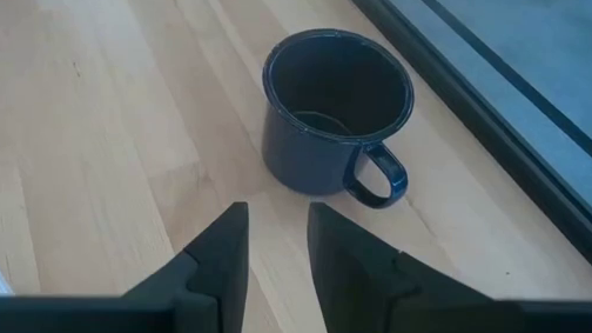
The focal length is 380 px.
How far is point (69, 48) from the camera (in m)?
0.379
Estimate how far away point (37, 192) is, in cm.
29.8
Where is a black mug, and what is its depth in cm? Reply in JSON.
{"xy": [336, 107], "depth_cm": 32.9}
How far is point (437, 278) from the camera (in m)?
0.064
